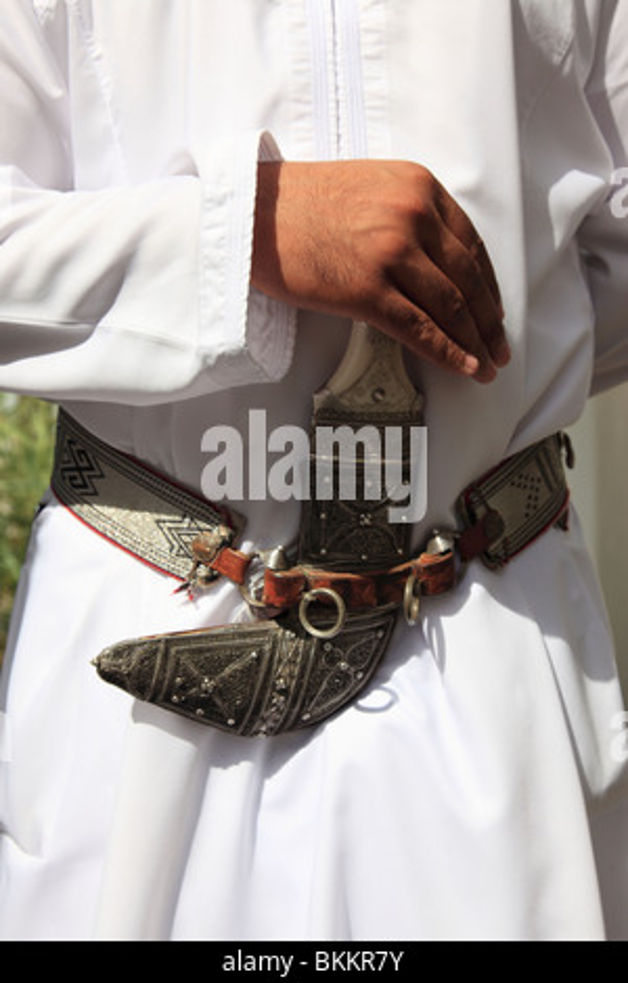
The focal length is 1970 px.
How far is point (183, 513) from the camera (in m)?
1.258
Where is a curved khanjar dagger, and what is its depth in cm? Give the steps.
Pixel: (331, 542)
Endpoints: (218, 726), (402, 354)
Apparent size = √((402 − 218)² + (726 − 354)²) = 415 px
Physical size ≈ 26.0 cm
Distance = focal length × physical size ÷ apparent size = 1970 × 26.0 ÷ 415 = 123.4 cm
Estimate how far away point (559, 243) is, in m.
1.275
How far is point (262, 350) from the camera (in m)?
1.169
